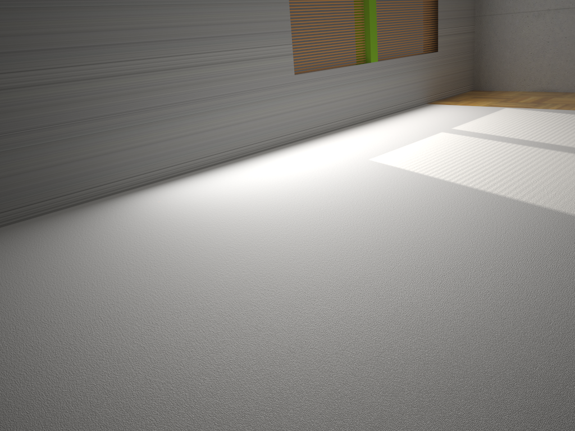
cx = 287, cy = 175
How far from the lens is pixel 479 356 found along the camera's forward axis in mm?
1611

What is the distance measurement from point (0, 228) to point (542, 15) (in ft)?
22.4

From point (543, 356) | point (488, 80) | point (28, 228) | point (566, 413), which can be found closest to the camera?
point (566, 413)

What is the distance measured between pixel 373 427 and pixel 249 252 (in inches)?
50.6

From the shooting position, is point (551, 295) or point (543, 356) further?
point (551, 295)

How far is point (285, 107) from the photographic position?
16.0ft

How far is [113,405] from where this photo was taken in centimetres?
153

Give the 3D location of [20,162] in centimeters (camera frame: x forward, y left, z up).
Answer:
(325, 175, 9)

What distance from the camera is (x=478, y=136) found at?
4619 millimetres

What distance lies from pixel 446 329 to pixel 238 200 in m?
1.88

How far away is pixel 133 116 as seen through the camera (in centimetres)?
377

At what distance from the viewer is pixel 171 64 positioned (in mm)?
3929

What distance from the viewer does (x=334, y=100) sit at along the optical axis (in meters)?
5.38

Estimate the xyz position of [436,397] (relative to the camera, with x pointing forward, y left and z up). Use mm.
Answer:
(1450, -434, -647)

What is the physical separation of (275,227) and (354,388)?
4.57ft

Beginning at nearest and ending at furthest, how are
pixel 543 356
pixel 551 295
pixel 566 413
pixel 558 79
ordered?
1. pixel 566 413
2. pixel 543 356
3. pixel 551 295
4. pixel 558 79

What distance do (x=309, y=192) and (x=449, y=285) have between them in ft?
4.90

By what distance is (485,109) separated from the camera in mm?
5946

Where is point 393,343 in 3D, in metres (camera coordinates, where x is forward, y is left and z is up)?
(1.71, -0.36, -0.58)

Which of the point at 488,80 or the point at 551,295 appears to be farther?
the point at 488,80

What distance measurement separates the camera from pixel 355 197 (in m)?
3.24

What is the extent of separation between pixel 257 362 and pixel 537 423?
0.84 metres

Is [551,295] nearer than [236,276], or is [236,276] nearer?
[551,295]
